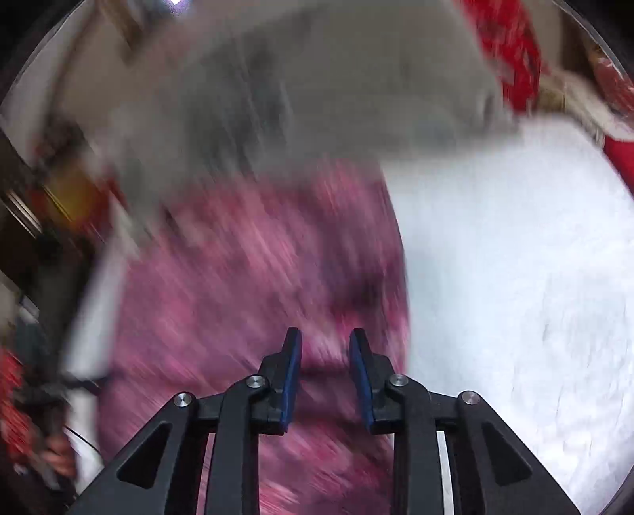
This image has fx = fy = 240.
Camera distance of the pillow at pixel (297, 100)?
20.1 cm

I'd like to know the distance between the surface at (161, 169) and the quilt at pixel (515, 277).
42.5 cm

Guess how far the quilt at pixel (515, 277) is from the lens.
12.4 cm

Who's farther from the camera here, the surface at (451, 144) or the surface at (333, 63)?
the surface at (451, 144)

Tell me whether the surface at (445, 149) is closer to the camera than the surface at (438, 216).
no

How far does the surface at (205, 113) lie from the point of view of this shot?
22.7 cm

